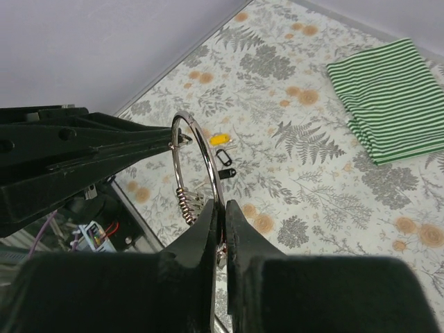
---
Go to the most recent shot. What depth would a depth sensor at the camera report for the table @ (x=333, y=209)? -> About 0.519 m.
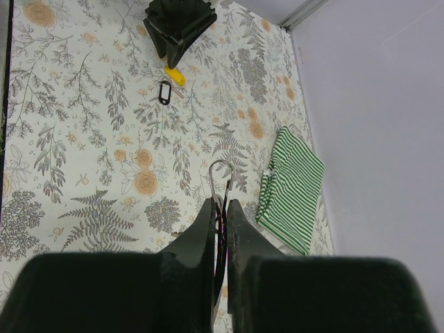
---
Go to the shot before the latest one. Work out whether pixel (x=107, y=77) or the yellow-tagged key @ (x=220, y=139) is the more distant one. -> Pixel (x=107, y=77).
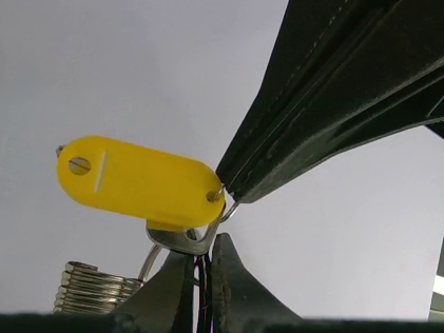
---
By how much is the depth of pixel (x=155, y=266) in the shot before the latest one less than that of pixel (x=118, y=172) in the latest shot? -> 0.077 m.
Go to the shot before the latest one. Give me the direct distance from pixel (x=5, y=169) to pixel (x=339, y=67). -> About 0.799 m.
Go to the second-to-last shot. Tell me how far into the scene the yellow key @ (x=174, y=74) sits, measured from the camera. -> About 0.523 m.
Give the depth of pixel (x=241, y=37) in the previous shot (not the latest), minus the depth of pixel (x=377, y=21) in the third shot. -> 0.587 m.
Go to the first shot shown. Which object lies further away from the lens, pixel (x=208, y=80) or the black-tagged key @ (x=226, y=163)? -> Pixel (x=208, y=80).
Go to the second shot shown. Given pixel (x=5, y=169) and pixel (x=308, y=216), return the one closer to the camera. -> Pixel (x=5, y=169).
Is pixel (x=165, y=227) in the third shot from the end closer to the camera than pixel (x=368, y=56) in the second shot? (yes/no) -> Yes.
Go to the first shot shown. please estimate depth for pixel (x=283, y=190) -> About 0.559 m.
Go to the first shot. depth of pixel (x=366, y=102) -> About 0.572 m.
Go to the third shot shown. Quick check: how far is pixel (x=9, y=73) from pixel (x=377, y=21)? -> About 0.695 m.
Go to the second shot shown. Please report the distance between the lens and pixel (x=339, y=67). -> About 0.771 m.
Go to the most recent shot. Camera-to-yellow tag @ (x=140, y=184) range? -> About 0.112 m.
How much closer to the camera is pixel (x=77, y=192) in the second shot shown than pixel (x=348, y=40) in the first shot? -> 0.304 m.
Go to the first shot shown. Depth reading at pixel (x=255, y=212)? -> About 0.555 m.
